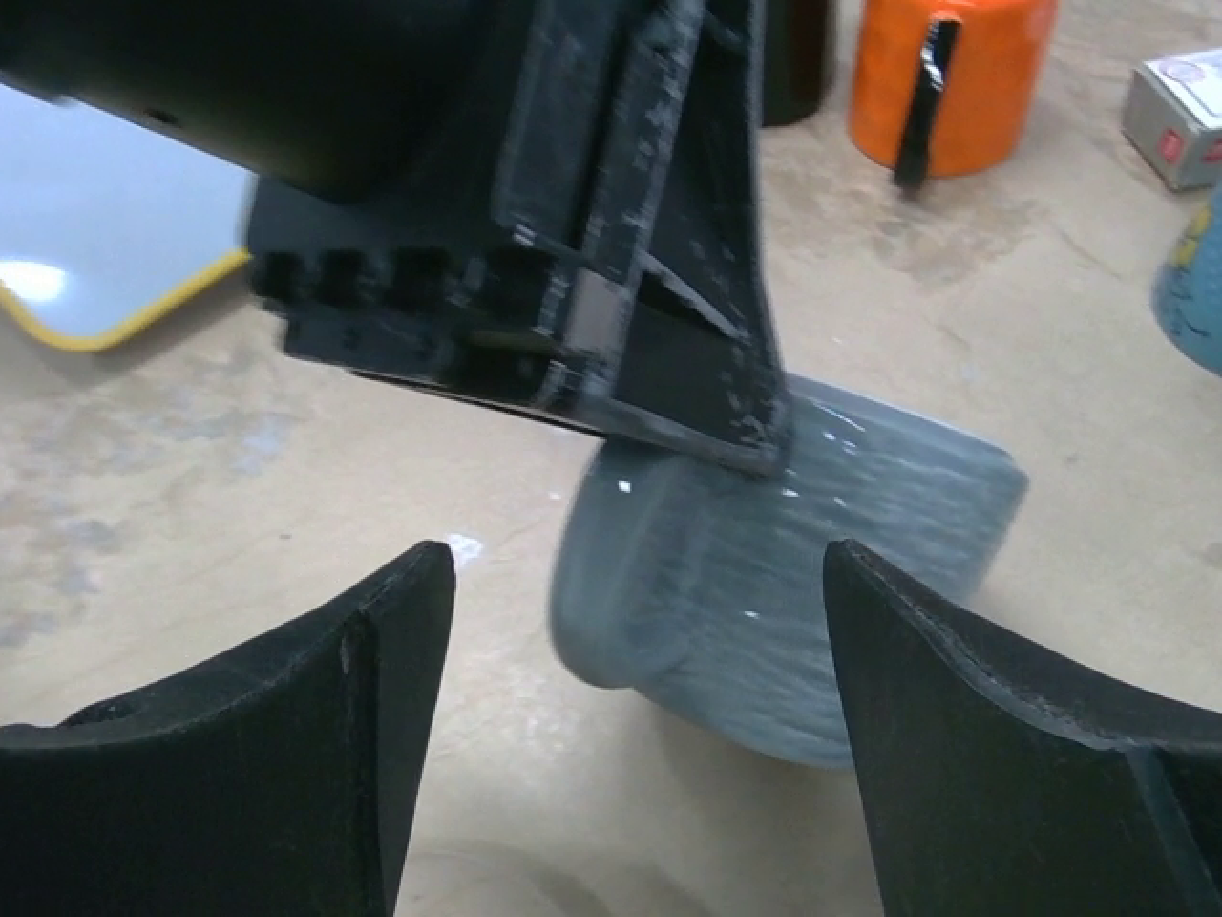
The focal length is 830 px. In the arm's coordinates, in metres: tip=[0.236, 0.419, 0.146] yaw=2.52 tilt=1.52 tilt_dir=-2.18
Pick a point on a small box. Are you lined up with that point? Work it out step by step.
Small box: pixel (1205, 96)
Going straight down, the gripper lands at: (636, 556)
Gap right in the picture ≈ 0.240 m
Gap up in the picture ≈ 0.271 m
Picture right, in the arm's axes = (cos(yaw), sin(yaw)) = (cos(2.52), sin(2.52)) = (-0.813, 0.582)
Picture up, in the arm's axes = (-sin(yaw), cos(yaw)) = (-0.582, -0.813)
Move = gap right · picture right + gap up · picture up = 0.240 · (-0.813, 0.582) + 0.271 · (-0.582, -0.813) = (-0.353, -0.081) m
Target = tip + move = (0.236, 0.419) + (-0.353, -0.081) = (-0.117, 0.338) m
Length of the move = √((-0.353)² + (-0.081)²) = 0.362 m
Lined up (within 0.02 m)? 0.362 ≥ 0.02, so no
